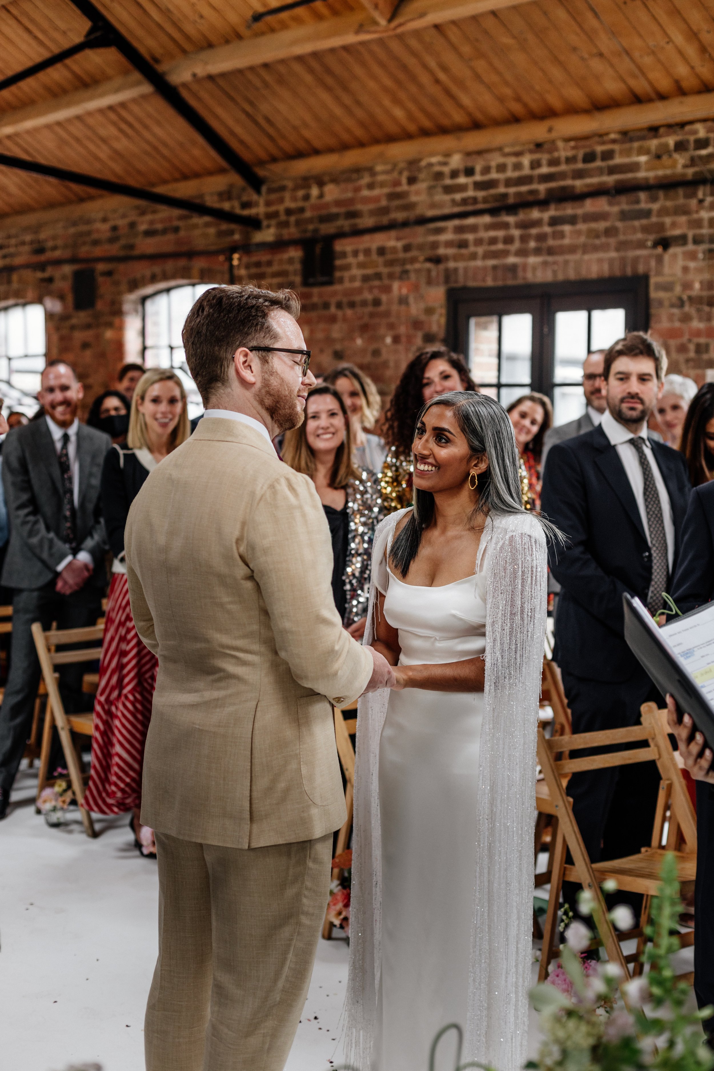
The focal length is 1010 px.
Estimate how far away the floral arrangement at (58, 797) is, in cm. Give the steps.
Edge pixels: (69, 776), (45, 822)
Physical size ≈ 22.4 cm
Apparent size = sqrt((69 - 45)^2 + (822 - 776)^2) = 52 px
Depth = focal length * physical size / apparent size = 1010 * 22.4 / 52 = 435.1 cm
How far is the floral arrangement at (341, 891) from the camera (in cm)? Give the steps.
Edge pixels: (350, 848), (344, 931)
Physical size ≈ 27.3 cm
Apparent size = sqrt((350 - 344)^2 + (931 - 848)^2) = 83 px
Depth = focal length * physical size / apparent size = 1010 * 27.3 / 83 = 332.2 cm
